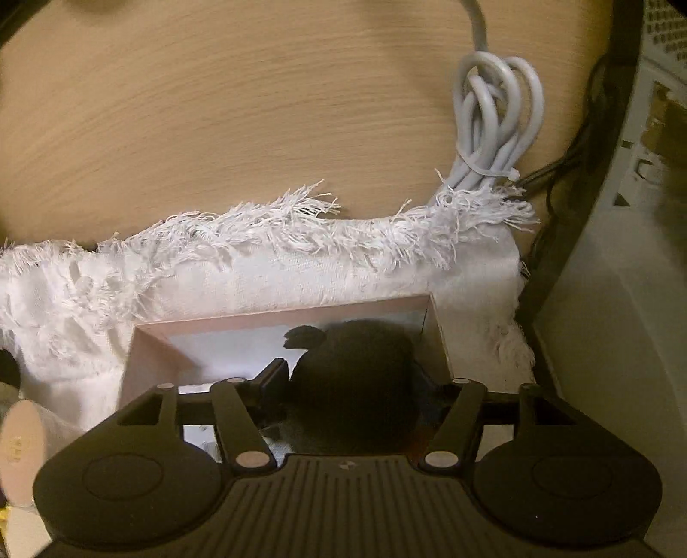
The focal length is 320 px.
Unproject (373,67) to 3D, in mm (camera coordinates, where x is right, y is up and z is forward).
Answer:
(14, 129, 153)

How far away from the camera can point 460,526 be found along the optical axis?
0.038 meters

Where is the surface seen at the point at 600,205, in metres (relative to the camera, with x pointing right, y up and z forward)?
(0.132, 0.044, 0.125)

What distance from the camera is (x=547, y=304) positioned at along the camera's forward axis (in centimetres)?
18.1

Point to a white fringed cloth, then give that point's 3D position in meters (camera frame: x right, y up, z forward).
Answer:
(266, 240), at (-0.055, 0.034, 0.209)

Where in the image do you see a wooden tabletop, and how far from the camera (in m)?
(215,107), 0.159 m

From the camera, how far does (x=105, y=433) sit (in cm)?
5.2

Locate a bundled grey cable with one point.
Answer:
(494, 128)

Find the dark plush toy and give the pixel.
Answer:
(352, 378)

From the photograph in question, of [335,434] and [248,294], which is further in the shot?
[248,294]

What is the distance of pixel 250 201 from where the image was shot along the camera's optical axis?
0.213m

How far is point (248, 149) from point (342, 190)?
0.070m

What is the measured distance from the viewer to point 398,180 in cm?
21.4

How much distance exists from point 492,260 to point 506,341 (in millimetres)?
60

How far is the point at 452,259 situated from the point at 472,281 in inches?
1.06

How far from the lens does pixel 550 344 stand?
0.590 ft

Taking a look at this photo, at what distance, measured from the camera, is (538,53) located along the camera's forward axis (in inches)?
5.30

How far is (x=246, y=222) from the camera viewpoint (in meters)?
0.208

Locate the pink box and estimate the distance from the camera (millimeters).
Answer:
(275, 320), 188 millimeters

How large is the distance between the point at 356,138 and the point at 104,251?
0.668 feet

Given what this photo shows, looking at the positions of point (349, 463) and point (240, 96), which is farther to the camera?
point (240, 96)

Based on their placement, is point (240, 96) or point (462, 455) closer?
point (462, 455)
